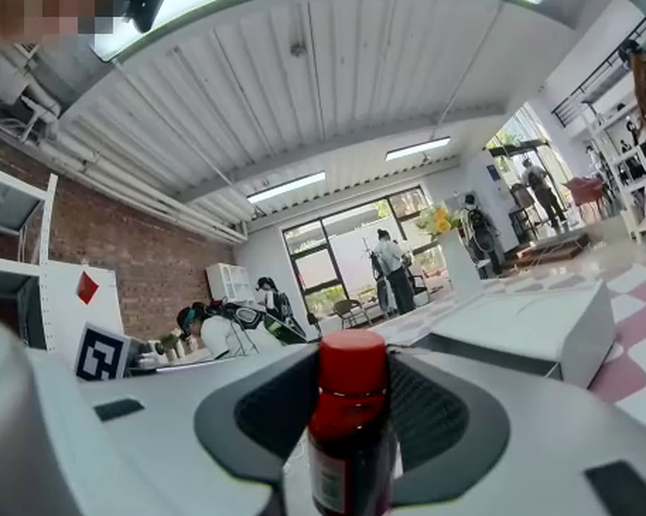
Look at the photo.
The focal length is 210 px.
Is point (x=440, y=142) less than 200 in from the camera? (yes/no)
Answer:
yes
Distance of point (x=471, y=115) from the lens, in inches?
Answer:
Depth: 102.8 in.
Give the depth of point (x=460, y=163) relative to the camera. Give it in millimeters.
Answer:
That's 4278 mm.
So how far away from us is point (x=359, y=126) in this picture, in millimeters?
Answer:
Depth: 2695 mm.
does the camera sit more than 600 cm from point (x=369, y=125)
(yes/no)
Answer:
no
